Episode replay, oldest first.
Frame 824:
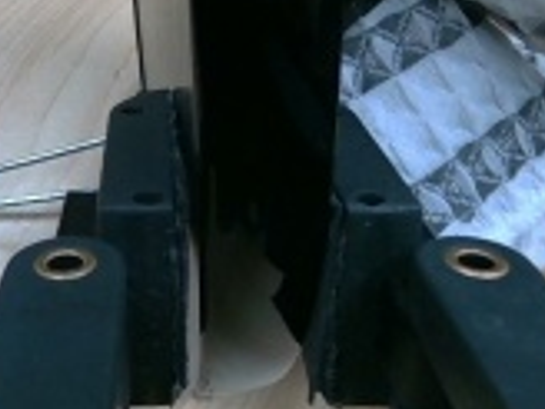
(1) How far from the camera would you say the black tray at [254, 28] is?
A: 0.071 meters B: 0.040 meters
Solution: A
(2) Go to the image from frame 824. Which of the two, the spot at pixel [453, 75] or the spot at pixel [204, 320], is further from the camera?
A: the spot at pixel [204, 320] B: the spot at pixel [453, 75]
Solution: B
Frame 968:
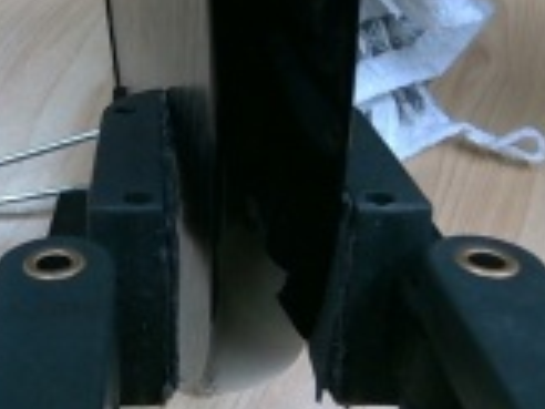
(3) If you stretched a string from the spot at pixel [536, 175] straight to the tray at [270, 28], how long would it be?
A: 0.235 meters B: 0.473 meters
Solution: A
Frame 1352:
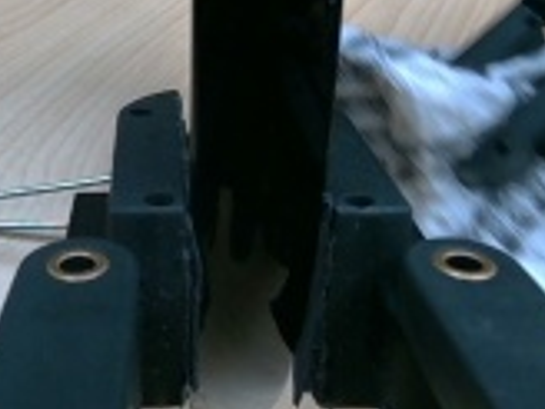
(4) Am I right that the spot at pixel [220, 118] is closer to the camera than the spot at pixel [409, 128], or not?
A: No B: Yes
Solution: B
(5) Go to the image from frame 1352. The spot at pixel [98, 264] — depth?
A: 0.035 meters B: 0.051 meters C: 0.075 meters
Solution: C
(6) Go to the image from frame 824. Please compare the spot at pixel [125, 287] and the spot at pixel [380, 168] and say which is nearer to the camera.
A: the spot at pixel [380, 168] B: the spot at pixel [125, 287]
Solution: B
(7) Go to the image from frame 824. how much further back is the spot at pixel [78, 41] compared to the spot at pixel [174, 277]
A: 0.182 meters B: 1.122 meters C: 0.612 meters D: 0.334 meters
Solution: A
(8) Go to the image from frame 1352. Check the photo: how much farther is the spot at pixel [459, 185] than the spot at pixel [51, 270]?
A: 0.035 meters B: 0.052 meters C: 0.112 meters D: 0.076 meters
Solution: C
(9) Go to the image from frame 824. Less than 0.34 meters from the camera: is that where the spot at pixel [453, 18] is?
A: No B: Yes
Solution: B
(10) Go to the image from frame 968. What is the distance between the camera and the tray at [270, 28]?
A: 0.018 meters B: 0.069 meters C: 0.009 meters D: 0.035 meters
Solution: B
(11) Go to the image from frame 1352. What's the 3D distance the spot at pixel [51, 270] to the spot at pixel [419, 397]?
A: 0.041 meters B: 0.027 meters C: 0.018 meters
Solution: A
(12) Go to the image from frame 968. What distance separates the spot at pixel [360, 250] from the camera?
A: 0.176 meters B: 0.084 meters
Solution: B
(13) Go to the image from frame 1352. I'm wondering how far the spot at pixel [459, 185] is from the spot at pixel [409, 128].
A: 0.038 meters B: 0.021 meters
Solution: B
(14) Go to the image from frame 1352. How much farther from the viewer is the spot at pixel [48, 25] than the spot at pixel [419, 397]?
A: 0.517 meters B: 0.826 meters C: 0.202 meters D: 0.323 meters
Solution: C
